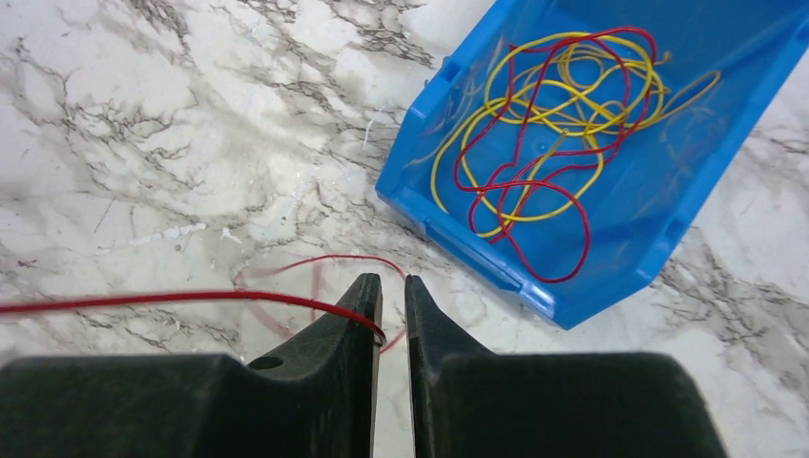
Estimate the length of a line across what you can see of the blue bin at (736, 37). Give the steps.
Real size ≈ 14.9 cm
Edge pixels: (475, 28), (714, 185)
Size in pixels = √((714 − 475)² + (185 − 28)²) = 286 px
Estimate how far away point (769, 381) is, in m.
0.307
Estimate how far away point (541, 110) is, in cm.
32.5
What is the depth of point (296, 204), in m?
0.321
